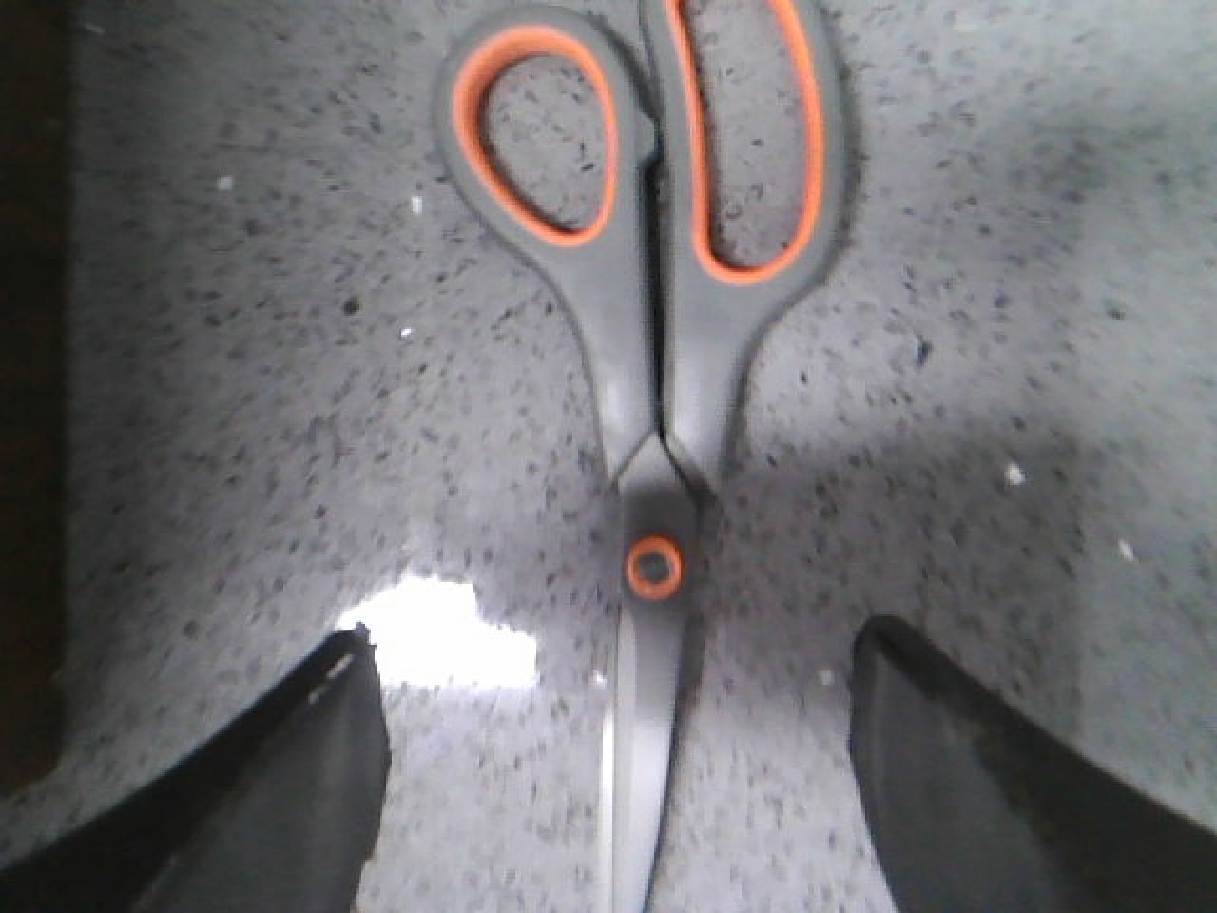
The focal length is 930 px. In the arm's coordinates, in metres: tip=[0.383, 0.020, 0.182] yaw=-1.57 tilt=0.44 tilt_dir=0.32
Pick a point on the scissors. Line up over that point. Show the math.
Scissors: pixel (670, 341)
Going straight down, the gripper lands at: (665, 621)
Gap right in the image: about 0.003 m
Gap up in the image: about 0.053 m
Image right, in the arm's axes = (cos(yaw), sin(yaw)) = (cos(-1.57), sin(-1.57)) = (0.001, -1.000)
Image up, in the arm's axes = (-sin(yaw), cos(yaw)) = (1.000, 0.001)
Move = gap right * image right + gap up * image up = 0.003 * (0.001, -1.000) + 0.053 * (1.000, 0.001) = (0.053, -0.003) m
Target = tip + move = (0.383, 0.020) + (0.053, -0.003) = (0.436, 0.017) m
Length of the move = sqrt(0.053^2 + (-0.003)^2) = 0.053 m
Lined up before the move (within 0.02 m)? 0.053 >= 0.02, so no
